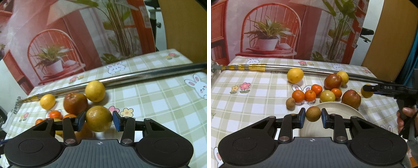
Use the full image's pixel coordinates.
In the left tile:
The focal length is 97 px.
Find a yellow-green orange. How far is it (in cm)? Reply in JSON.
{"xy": [99, 119], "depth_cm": 12.1}
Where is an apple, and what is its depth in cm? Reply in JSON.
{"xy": [75, 103], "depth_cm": 23.5}
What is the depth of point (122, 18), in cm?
43.8
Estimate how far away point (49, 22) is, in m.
0.443
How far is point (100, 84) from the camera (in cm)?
25.8
